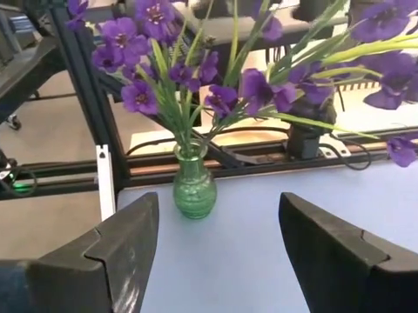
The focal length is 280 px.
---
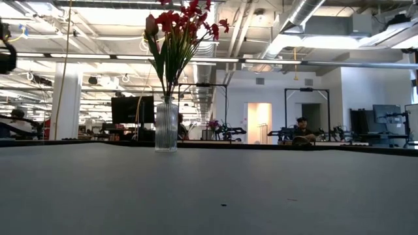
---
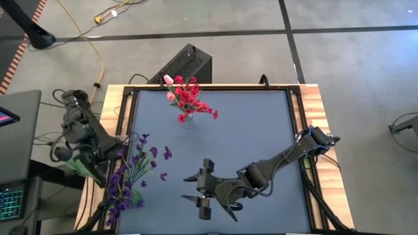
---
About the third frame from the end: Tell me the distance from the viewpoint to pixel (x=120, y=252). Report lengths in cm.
6.3
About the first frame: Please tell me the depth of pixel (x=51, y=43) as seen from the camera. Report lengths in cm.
37.7
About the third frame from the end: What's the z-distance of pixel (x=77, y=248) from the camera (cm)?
6.2
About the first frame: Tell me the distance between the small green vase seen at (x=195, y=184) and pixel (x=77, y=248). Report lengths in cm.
36.9
